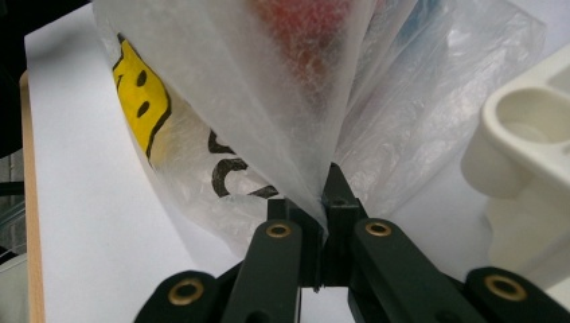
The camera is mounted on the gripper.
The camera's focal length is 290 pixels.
Can you tell how far the spot at x=506, y=127 is from the camera (centimetres)? Leave out the unit. Answer: 6.7
Depth of the spot at x=476, y=207 from the viewer (centimetres)? Leave out the unit. Answer: 13.9
Distance of the spot at x=93, y=210 from the lens (centimetres)? Leave out the unit. Answer: 18.9
